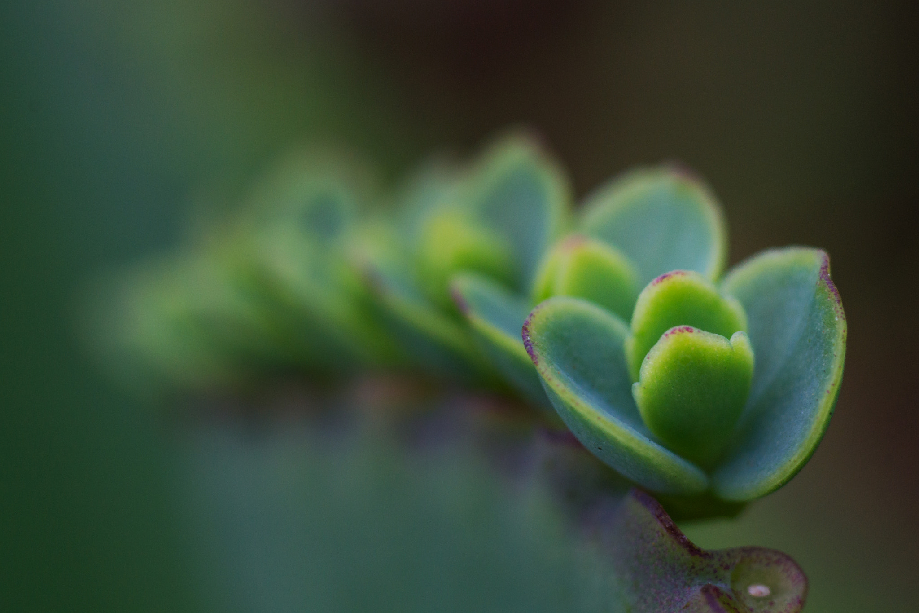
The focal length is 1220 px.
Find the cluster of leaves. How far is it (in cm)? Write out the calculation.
Pixel: (520, 310)
Edge pixels: (134, 278), (840, 366)
Apparent size = sqrt((840 - 134)^2 + (366 - 278)^2) = 711 px
True size ≈ 2.5 cm
Depth = focal length * true size / apparent size = 1220 * 2.5 / 711 = 4.3 cm
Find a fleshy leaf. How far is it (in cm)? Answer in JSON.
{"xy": [785, 368], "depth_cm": 3.5}
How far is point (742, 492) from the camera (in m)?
0.034
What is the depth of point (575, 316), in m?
0.036
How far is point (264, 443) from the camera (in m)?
0.053
